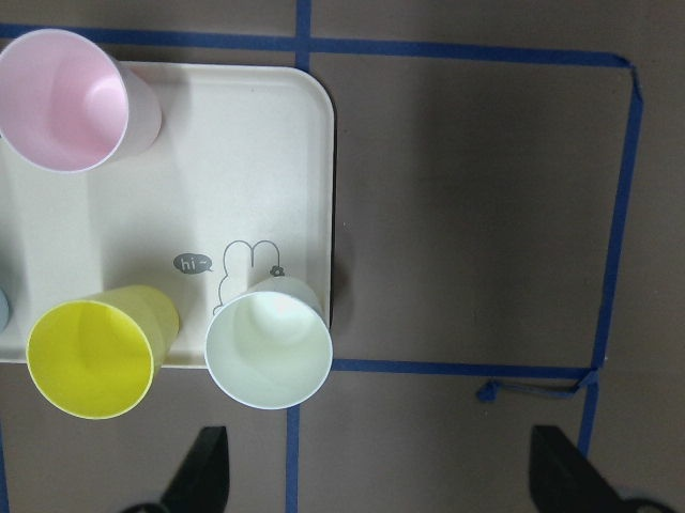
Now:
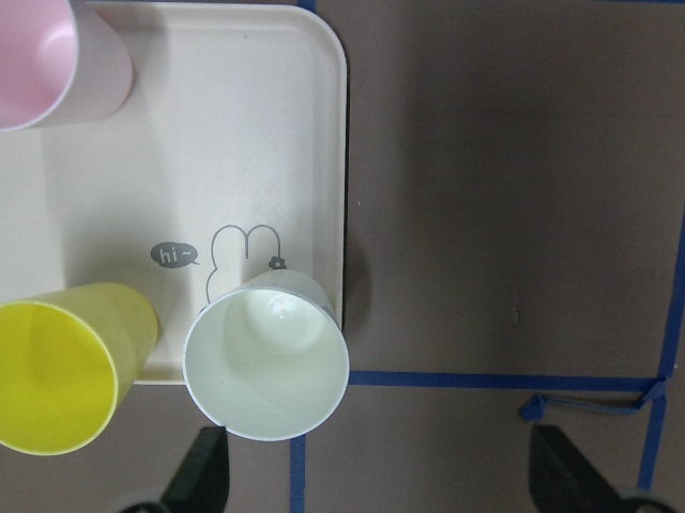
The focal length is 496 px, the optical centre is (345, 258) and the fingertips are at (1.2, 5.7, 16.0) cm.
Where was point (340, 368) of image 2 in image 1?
[325, 356]
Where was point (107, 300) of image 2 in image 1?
[142, 300]
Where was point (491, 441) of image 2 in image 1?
[454, 419]
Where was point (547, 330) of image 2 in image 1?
[499, 328]
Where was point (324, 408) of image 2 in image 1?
[312, 386]
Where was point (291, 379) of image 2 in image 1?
[287, 364]
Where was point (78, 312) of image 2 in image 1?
[125, 309]
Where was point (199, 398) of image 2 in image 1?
[216, 376]
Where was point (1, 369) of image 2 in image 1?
[59, 352]
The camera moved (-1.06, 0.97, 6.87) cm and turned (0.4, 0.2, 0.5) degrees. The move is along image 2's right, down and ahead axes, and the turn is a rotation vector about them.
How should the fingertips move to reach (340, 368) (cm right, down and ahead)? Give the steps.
Same point in image 1: (325, 356)
Lens distortion: small, but the shift is too small to rely on once the turn is undone
Depth ≈ 24.0 cm
Right of the camera = (x − centre x) × depth / focal length = (340 − 345) × 24.0 / 496 = -0.2 cm
Down from the camera = (y − centre y) × depth / focal length = (368 − 258) × 24.0 / 496 = 5.3 cm
From the fingertips = (right, down, depth) − fingertips = (-0.2, 5.3, 24.0) − (1.2, 5.7, 16.0) = (-1.4, -0.4, 8.0) cm
Is that point where the fingertips would close? no
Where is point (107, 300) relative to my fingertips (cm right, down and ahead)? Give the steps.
Same point in image 1: (142, 300)
Lens distortion: small
With the camera's turn undone = (142, 300) rotated by (-0.4, -0.2, -0.5) degrees = (140, 305)
Disparity in x = 140 − 107 = 33 px
Pixels from centre = 140 − 345 = -205 px
Depth = (focal length × move right − pixels from centre × move ahead) / disparity = (496 × (-1.06) − (-205) × 6.87) / 33 = (-525.76 − (-1408.35)) / 33 = 882.59 / 33 = 26.7 cm
Right of the camera = (x − centre x) × depth / focal length = (107 − 345) × 26.7 / 496 = -12.8 cm
Down from the camera = (y − centre y) × depth / focal length = (300 − 258) × 26.7 / 496 = 2.3 cm
From the fingertips = (right, down, depth) − fingertips = (-12.8, 2.3, 26.7) − (1.2, 5.7, 16.0) = (-14.0, -3.4, 10.7) cm
Is that point where the fingertips would close? no
